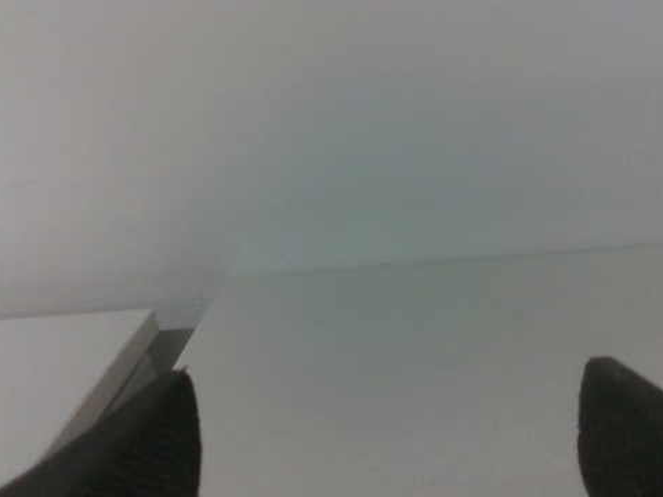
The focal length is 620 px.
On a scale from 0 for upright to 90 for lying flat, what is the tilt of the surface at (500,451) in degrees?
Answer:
Roughly 90°.
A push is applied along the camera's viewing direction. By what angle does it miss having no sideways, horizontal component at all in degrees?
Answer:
Roughly 68°.
